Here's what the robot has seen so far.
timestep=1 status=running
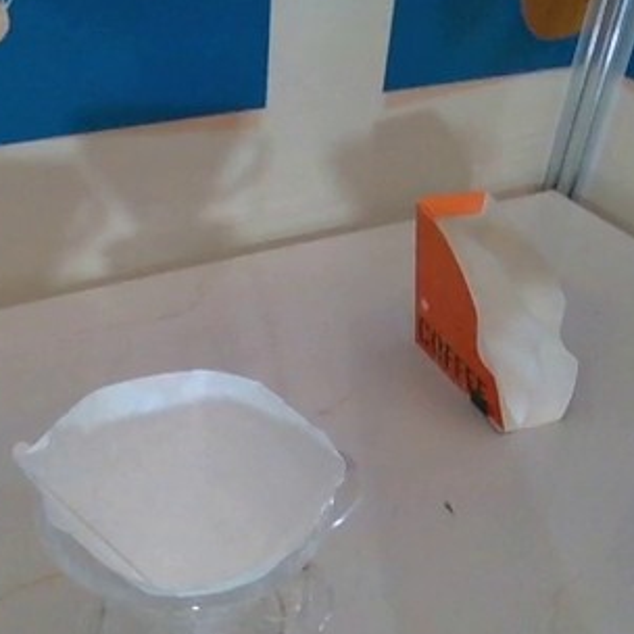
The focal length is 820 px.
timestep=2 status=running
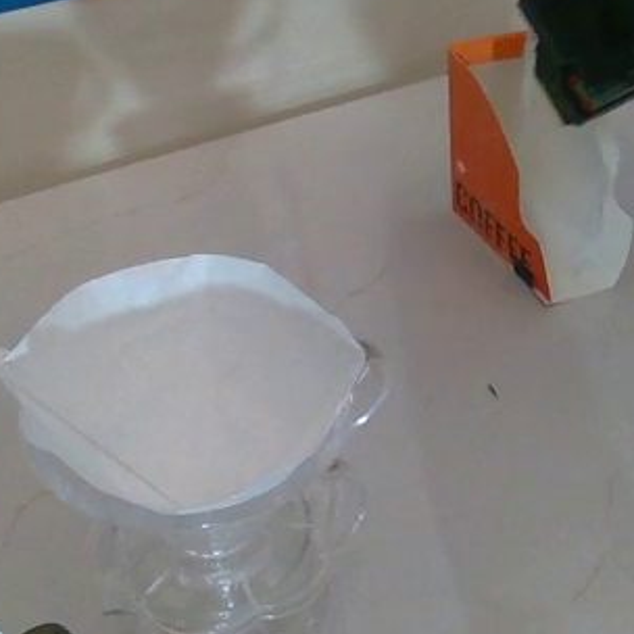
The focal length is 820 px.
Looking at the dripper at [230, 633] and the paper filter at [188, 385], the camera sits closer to the paper filter.
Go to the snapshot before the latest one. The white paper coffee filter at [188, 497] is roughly 0.094 m across.
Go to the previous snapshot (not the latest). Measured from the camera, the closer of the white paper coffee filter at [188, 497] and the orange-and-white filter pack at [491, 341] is the white paper coffee filter.
